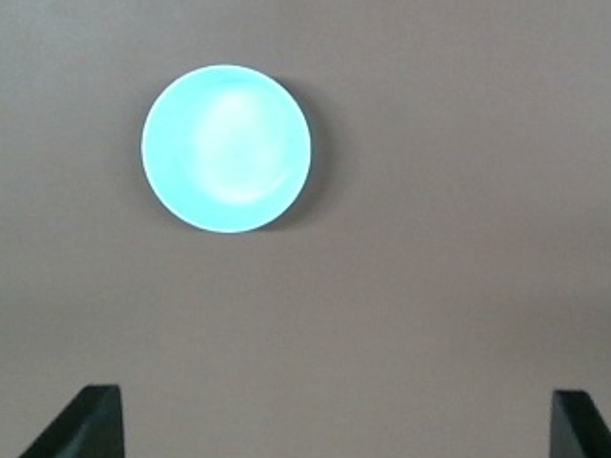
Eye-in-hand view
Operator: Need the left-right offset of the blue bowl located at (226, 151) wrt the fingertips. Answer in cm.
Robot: left: 11
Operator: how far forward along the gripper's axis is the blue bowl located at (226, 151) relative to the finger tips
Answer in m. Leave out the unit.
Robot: 0.39
